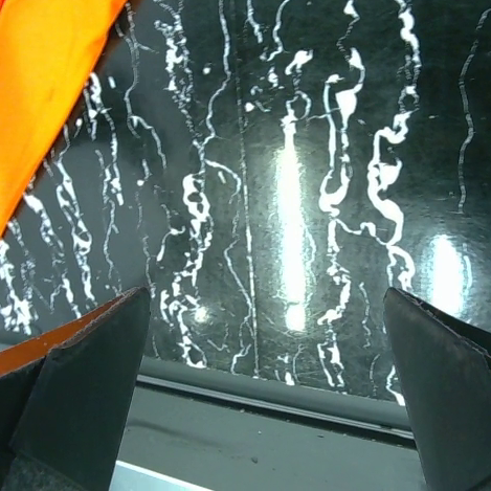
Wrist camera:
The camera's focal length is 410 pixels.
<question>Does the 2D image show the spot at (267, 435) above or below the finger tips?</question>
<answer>below</answer>
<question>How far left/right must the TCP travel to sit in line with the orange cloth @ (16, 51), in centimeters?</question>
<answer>left: 25.0 centimeters</answer>
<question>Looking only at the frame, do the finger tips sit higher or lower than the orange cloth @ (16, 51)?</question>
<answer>lower</answer>
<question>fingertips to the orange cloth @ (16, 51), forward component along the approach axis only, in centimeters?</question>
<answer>roughly 32.6 centimeters</answer>
